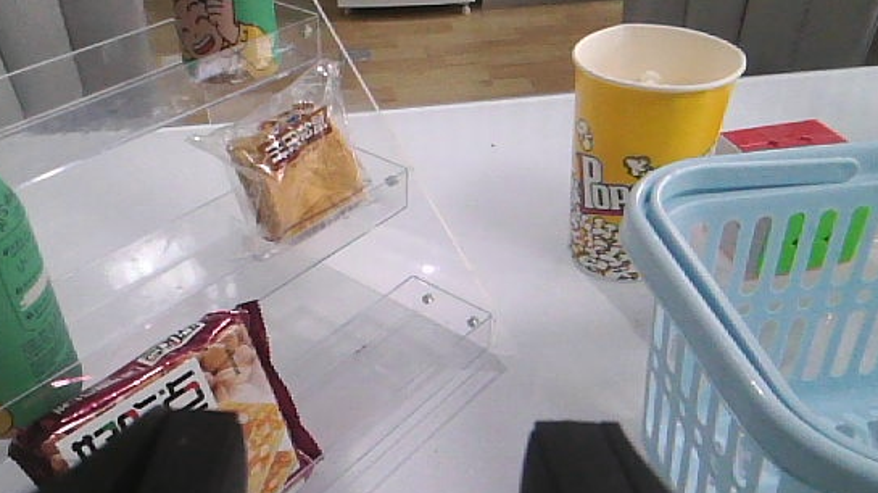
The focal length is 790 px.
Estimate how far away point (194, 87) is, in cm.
49.3
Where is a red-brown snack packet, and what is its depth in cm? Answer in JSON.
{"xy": [215, 366], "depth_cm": 42.5}
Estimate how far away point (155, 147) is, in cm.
87.8
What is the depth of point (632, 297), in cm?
64.1
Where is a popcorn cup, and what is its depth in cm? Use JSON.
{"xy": [648, 124], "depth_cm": 55.8}
